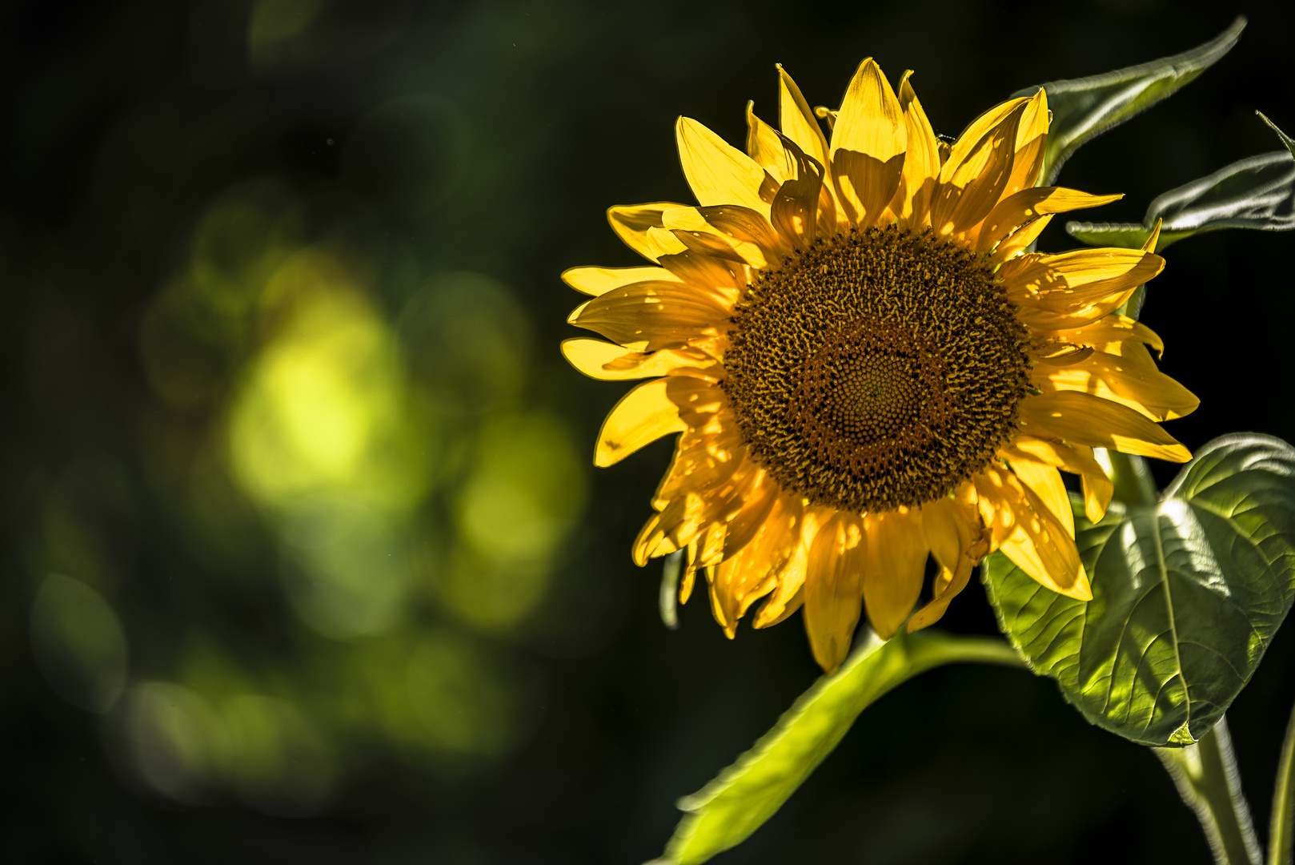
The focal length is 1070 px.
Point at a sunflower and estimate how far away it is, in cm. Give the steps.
Pixel: (868, 360)
Endpoints: (563, 345), (1194, 397)
Apparent size = sqrt((1194 - 563)**2 + (397 - 345)**2) = 633 px
Physical size ~ 18.1 cm
Depth = focal length * physical size / apparent size = 1070 * 18.1 / 633 = 30.6 cm
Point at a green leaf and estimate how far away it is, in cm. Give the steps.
Pixel: (1119, 96)
Endpoints: (1044, 150), (1244, 29)
Apparent size = sqrt((1244 - 1044)**2 + (150 - 29)**2) = 234 px
Physical size ~ 6.7 cm
Depth = focal length * physical size / apparent size = 1070 * 6.7 / 234 = 30.6 cm
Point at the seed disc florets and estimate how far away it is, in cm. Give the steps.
Pixel: (876, 368)
Endpoints: (728, 395), (1026, 343)
Apparent size = sqrt((1026 - 728)**2 + (395 - 343)**2) = 303 px
Physical size ~ 8.7 cm
Depth = focal length * physical size / apparent size = 1070 * 8.7 / 303 = 30.7 cm
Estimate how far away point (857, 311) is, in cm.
30.5
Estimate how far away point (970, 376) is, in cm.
30.0
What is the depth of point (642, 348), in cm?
31.3
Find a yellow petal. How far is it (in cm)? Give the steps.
Pixel: (1075, 282)
Endpoints: (1005, 292), (1163, 268)
Apparent size = sqrt((1163 - 1005)**2 + (292 - 268)**2) = 160 px
Physical size ~ 4.2 cm
Depth = focal length * physical size / apparent size = 1070 * 4.2 / 160 = 28.1 cm
